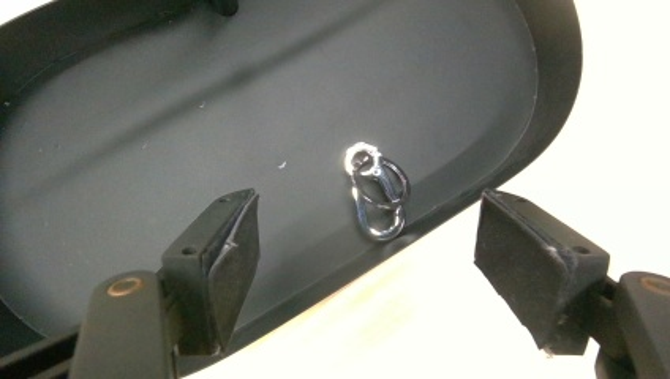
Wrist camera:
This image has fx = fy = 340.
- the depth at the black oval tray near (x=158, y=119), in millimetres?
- Around 162 mm.
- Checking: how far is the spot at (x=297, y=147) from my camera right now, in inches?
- Close to 6.7 in.
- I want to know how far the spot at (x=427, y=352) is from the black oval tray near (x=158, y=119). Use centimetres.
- Around 17.2 cm, point to point.
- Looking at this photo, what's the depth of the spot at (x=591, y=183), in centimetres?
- 19.0 cm from the camera.
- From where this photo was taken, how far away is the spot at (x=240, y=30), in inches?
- That's 6.8 in.
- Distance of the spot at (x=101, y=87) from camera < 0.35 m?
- yep
